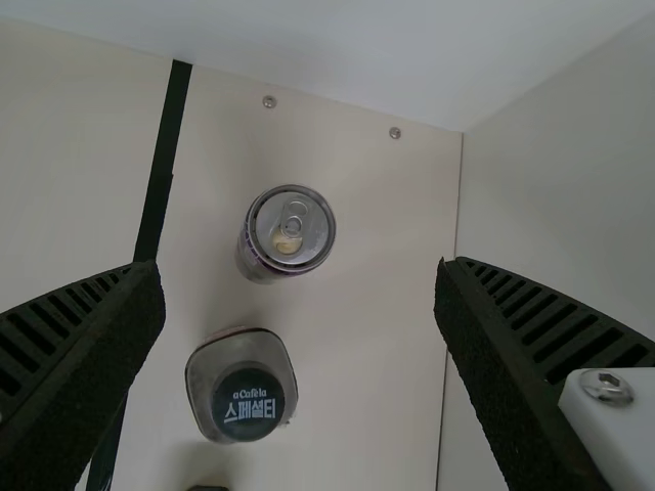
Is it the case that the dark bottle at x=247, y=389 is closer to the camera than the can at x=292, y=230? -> yes
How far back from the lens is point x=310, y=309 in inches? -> 15.4
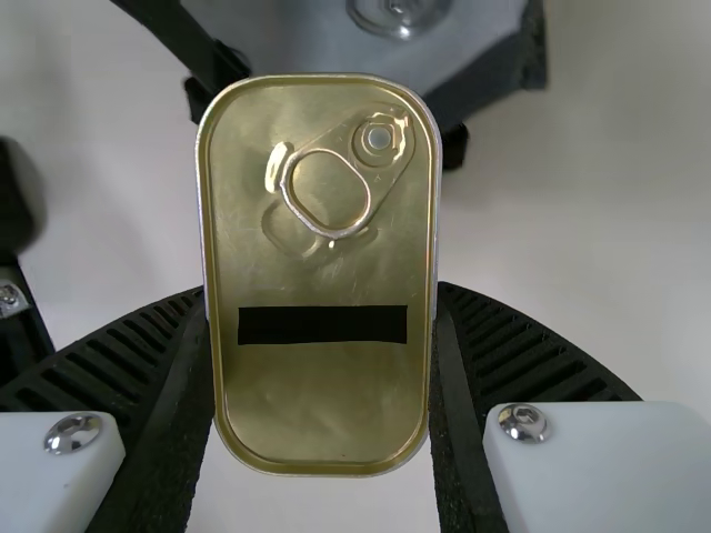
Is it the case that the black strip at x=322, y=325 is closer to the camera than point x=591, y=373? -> no
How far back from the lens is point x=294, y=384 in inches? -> 4.1
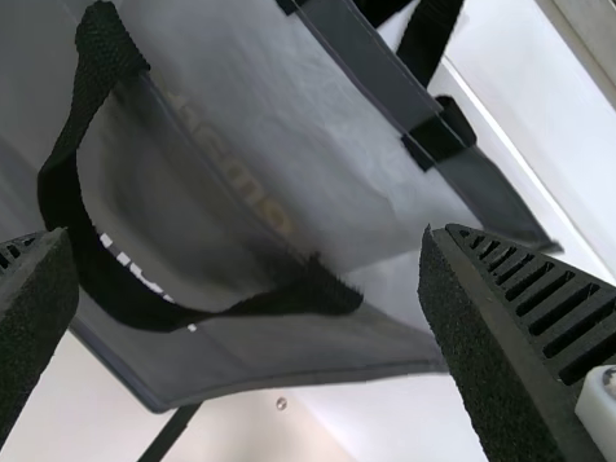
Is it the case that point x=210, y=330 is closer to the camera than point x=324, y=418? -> yes
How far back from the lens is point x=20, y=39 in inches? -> 9.2
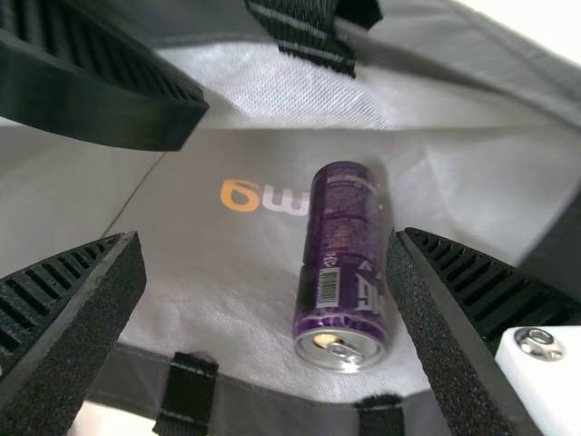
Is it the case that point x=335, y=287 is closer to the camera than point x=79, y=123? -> no
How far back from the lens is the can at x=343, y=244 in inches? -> 9.4
